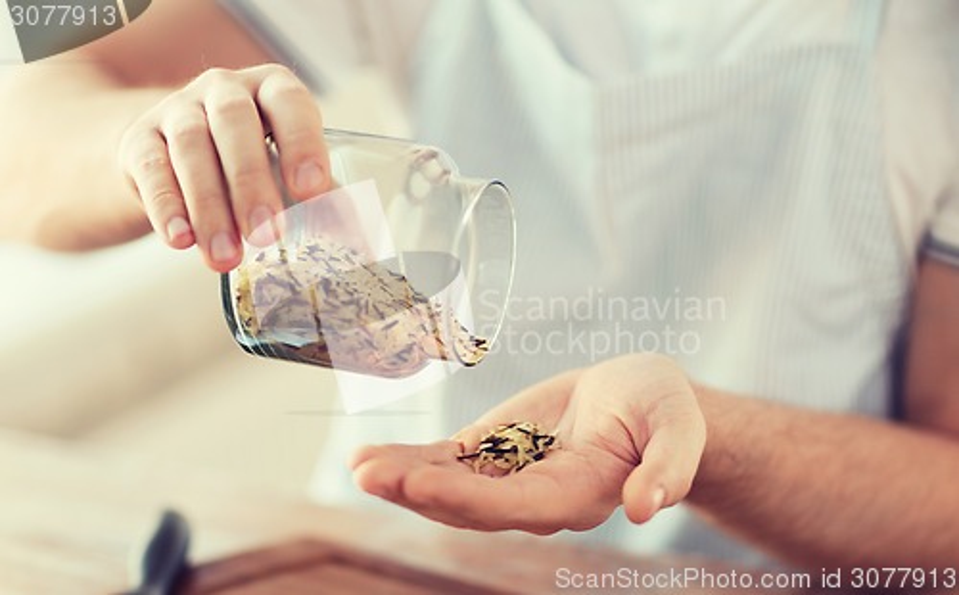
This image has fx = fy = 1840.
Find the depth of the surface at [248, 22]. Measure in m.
It's roughly 0.891 m from the lens.

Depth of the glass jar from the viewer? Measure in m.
Approximately 0.791 m.

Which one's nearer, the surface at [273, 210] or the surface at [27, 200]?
Pretty sure it's the surface at [273, 210].

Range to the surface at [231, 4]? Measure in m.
Around 0.901 m.

